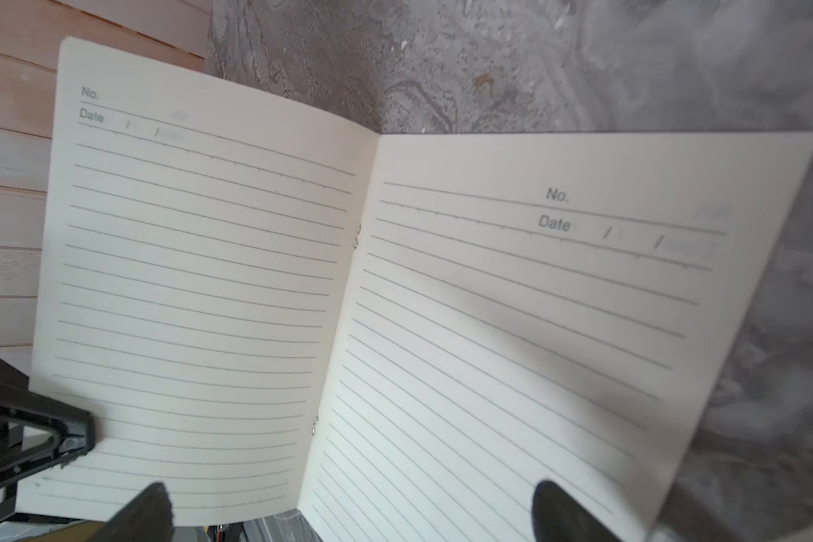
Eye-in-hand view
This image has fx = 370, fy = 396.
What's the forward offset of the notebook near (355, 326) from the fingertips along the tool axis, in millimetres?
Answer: Approximately 108 millimetres.
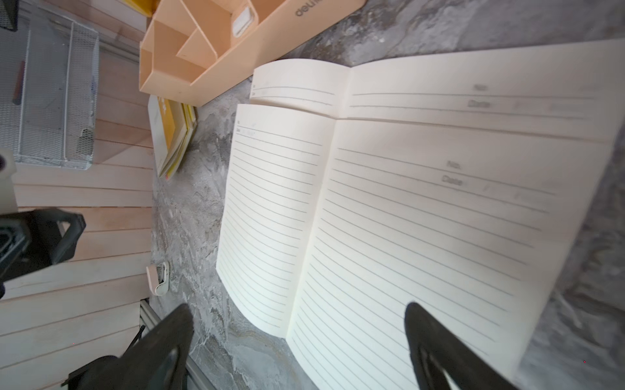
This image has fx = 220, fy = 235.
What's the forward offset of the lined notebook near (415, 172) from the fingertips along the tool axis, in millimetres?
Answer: Approximately 73 millimetres.
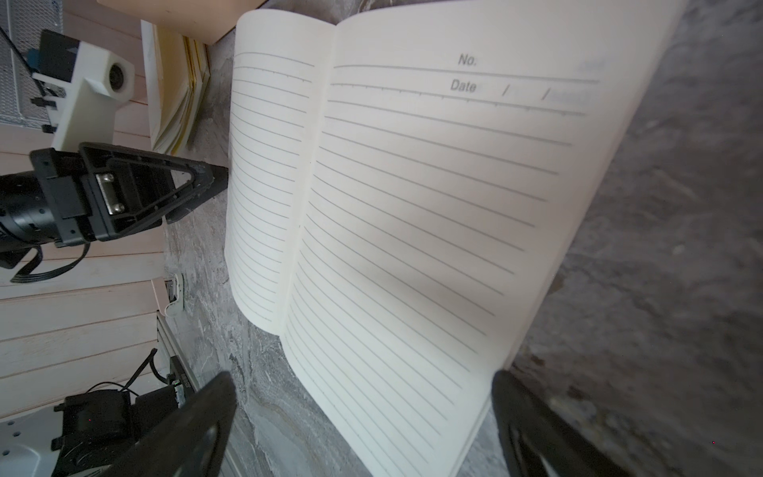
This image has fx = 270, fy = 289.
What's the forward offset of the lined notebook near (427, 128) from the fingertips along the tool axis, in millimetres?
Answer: Approximately 59 millimetres.
